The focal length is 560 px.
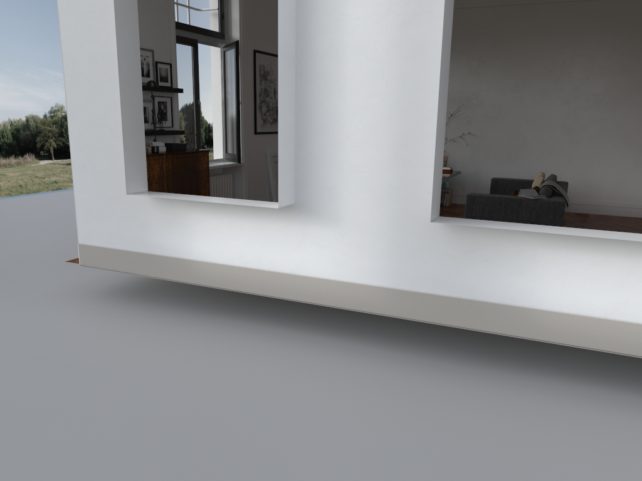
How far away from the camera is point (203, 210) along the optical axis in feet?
17.4

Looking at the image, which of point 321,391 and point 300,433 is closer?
point 300,433

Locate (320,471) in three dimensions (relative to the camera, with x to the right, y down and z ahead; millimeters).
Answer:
(-2, 1285, 3262)

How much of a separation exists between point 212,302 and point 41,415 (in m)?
2.53

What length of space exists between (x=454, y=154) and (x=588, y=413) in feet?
25.2

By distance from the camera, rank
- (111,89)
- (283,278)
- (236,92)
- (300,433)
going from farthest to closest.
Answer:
(236,92)
(111,89)
(283,278)
(300,433)

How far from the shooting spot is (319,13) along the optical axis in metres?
4.44

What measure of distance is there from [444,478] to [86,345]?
3355mm

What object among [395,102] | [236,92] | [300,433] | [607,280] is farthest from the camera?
[236,92]

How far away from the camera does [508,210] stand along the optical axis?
24.2ft

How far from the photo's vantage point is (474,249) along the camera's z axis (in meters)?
4.32

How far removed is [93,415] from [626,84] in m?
9.74

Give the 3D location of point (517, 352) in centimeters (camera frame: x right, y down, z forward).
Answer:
(177, 90, 500)

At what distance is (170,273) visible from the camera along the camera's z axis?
18.5 ft

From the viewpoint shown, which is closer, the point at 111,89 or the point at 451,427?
the point at 451,427

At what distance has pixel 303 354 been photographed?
192 inches

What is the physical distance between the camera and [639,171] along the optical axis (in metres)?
9.72

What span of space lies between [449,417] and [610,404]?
126cm

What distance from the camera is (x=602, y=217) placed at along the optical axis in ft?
32.0

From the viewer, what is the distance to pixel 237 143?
27.0 feet

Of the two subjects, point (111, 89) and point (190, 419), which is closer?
point (190, 419)

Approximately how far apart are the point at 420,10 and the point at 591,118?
7045mm

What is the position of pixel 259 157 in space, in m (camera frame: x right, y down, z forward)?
(-1.03, -1.61, 9.40)
